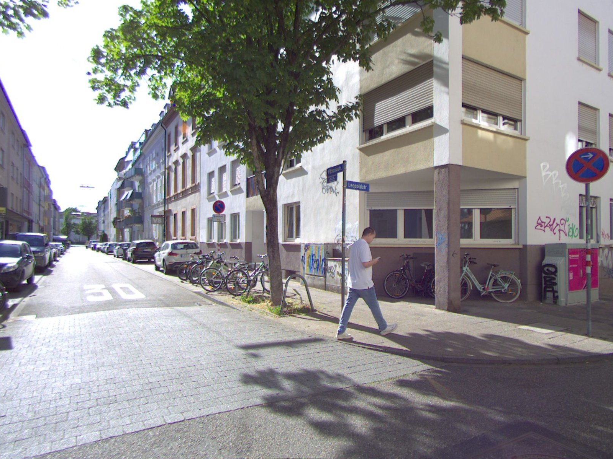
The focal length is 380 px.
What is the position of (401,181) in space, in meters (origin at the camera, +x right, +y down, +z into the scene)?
(2.62, -1.28, 10.60)

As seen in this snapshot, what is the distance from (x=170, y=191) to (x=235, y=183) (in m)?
14.6

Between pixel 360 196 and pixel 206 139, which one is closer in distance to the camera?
pixel 206 139

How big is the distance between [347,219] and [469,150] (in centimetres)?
370

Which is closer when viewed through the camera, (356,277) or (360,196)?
(356,277)

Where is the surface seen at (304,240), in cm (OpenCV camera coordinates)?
(-10, 36, 1233)

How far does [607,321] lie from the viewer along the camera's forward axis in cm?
739

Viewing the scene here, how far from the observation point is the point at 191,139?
851cm

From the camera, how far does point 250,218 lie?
18.1m

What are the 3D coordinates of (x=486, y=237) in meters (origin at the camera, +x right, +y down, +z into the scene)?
(4.79, 0.21, 10.20)

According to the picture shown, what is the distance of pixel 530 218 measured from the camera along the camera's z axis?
392 inches

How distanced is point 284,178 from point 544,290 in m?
8.89

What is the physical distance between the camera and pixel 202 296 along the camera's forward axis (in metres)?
10.4

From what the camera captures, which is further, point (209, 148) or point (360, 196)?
point (209, 148)

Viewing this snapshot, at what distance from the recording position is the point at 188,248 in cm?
1745

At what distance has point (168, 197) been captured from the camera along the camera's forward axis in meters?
31.7

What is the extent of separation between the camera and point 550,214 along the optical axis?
414 inches

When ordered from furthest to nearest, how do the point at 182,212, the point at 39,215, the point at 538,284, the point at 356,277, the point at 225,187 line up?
the point at 39,215 > the point at 182,212 > the point at 225,187 > the point at 538,284 > the point at 356,277

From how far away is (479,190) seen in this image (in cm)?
1023

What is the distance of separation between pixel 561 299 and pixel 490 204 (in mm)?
2815

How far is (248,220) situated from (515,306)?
474 inches

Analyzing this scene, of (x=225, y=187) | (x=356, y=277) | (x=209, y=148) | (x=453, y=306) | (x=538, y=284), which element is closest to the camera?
(x=356, y=277)

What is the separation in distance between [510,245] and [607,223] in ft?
18.1
